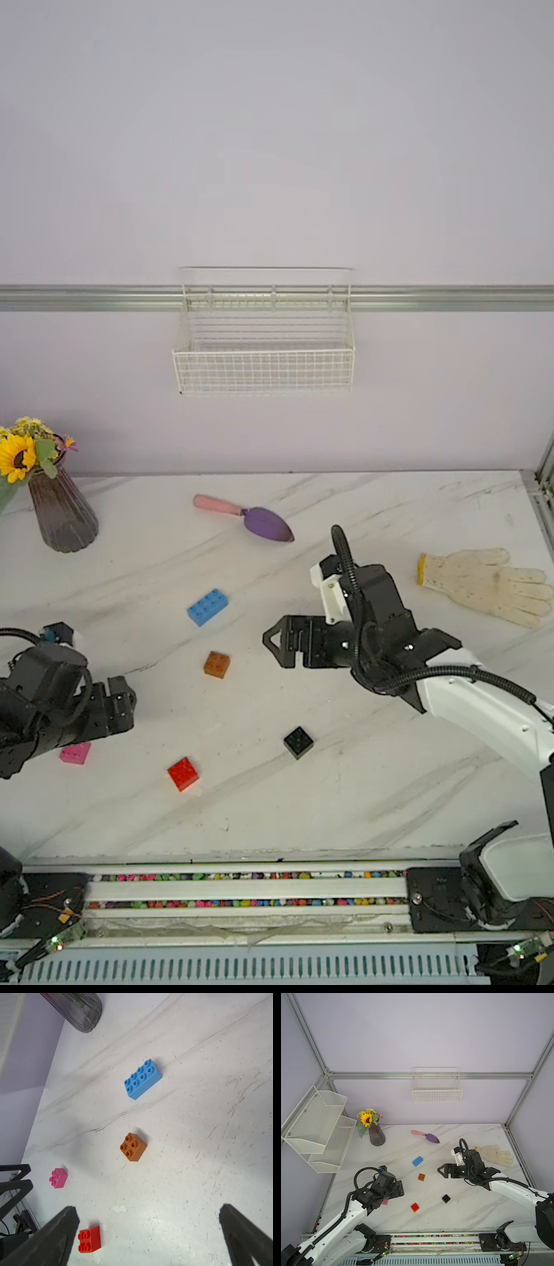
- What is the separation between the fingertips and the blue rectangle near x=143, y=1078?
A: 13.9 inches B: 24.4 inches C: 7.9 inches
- C
